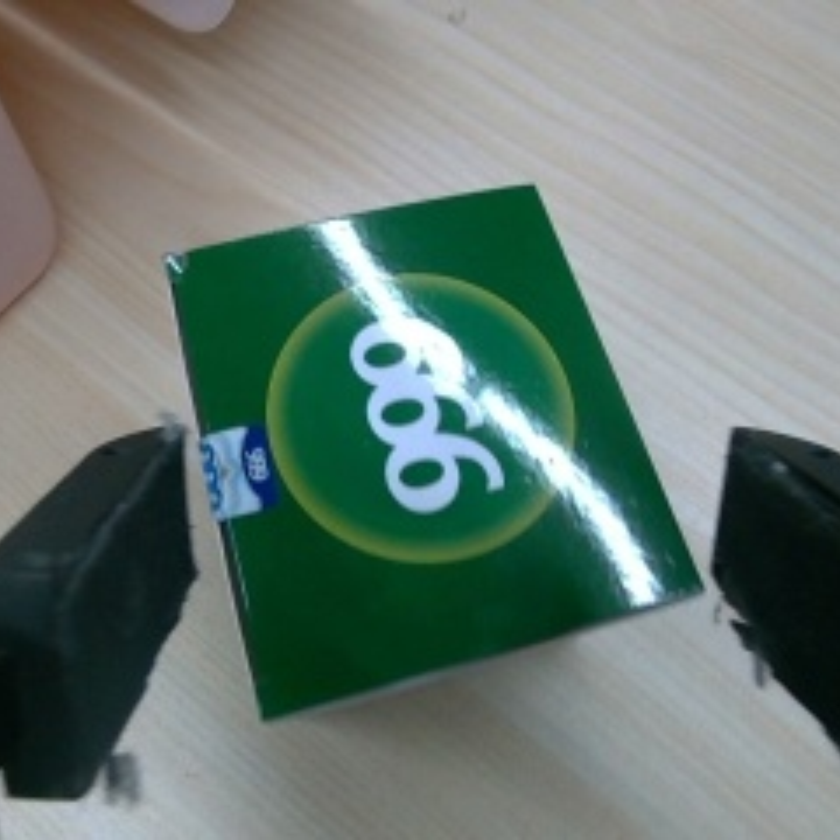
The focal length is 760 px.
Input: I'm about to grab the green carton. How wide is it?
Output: 74 mm
